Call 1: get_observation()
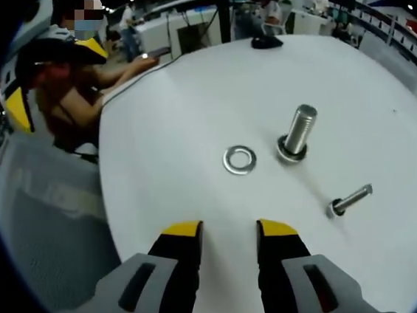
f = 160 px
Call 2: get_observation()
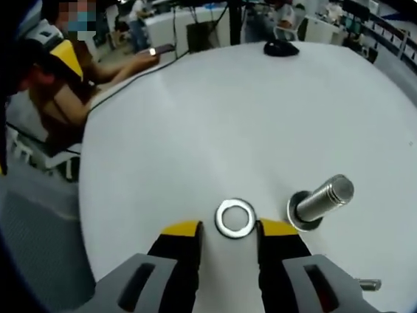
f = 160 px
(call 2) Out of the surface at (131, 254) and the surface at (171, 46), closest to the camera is the surface at (131, 254).
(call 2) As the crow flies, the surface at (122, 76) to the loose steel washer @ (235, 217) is 53.7 centimetres.
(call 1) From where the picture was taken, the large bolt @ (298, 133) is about 12.5 centimetres away.
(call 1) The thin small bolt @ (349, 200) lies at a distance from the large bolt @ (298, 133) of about 7.9 centimetres.
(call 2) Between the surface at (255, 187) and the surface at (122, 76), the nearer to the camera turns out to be the surface at (255, 187).
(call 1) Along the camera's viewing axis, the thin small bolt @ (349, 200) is 9.1 centimetres out.
